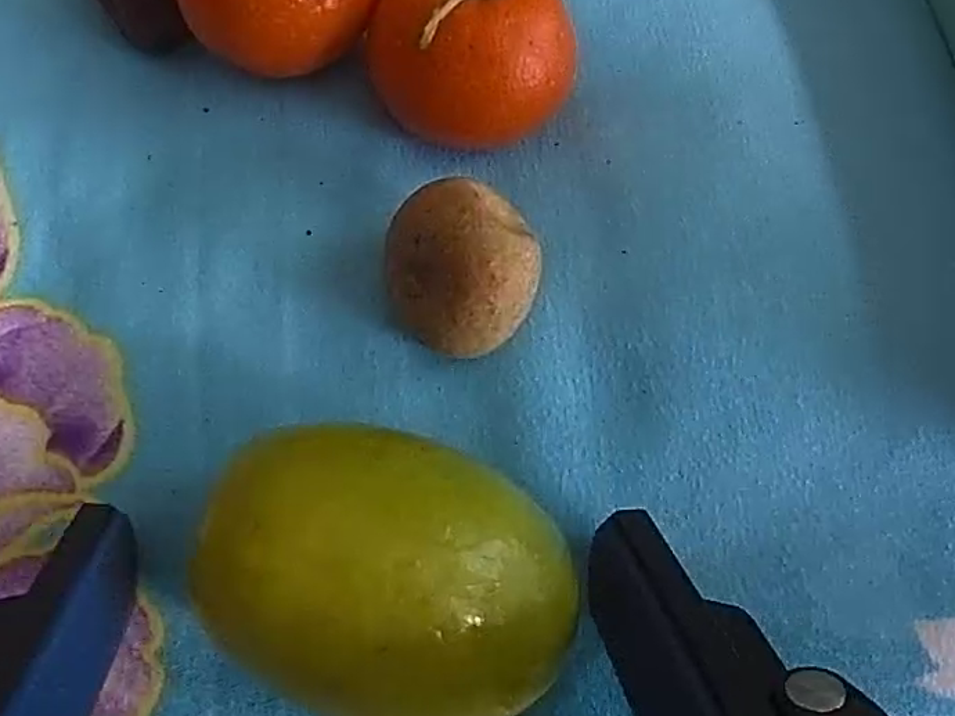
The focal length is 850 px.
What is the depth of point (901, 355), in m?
0.125
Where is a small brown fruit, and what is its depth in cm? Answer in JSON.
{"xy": [460, 245], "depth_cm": 12.0}
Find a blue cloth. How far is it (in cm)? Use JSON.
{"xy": [782, 345], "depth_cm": 12.7}
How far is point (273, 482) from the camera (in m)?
0.096
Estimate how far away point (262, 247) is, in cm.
13.8
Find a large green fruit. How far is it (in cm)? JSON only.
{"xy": [367, 571], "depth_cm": 8.9}
